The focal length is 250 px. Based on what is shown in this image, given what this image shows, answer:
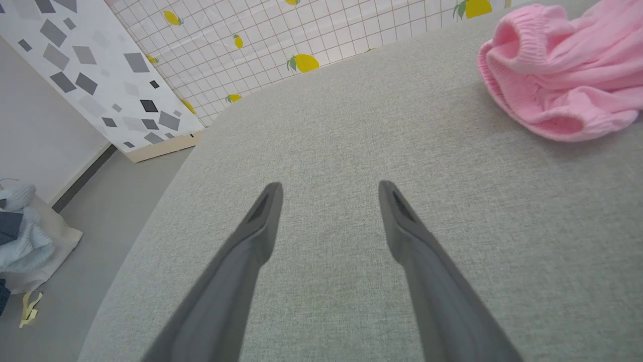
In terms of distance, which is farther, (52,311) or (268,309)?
(52,311)

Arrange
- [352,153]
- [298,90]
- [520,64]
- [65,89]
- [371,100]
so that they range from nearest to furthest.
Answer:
[520,64] → [352,153] → [371,100] → [298,90] → [65,89]

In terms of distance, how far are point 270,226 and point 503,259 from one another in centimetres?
13.4

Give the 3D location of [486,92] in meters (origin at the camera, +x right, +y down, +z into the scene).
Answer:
(0.148, -0.071, 0.217)

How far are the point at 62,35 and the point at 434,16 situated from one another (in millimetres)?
1355

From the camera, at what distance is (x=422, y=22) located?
2.605 ft

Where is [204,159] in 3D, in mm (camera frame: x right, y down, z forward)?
(-165, -17, 345)

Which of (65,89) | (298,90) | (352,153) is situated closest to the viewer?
(352,153)

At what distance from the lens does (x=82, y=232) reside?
3.666 ft

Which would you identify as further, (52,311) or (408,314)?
(52,311)

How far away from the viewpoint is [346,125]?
258 mm

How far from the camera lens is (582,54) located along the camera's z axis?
146 mm

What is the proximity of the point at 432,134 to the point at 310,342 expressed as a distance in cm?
17.9

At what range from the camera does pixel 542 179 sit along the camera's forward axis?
15.2 centimetres

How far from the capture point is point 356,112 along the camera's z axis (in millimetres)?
268

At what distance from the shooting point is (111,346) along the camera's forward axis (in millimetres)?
202

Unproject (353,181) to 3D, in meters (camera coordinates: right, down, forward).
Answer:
(0.028, 0.008, 0.206)

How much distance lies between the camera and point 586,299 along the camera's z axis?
11.3cm

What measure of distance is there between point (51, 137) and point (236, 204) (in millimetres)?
1830

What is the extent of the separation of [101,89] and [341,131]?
1.30 metres

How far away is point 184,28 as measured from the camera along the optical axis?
84.7cm

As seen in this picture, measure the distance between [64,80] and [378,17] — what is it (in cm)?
132.8

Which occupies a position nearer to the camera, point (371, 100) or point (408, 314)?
point (408, 314)
